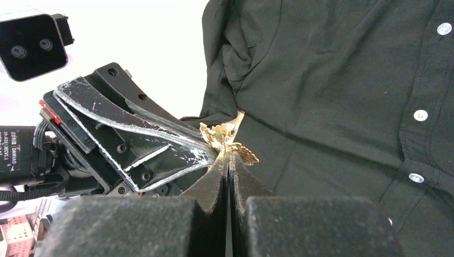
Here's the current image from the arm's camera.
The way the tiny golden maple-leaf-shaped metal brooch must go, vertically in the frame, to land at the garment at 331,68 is up.
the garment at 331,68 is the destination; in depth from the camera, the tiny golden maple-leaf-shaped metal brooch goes farther
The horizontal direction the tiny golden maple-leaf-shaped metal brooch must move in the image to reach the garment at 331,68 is right.
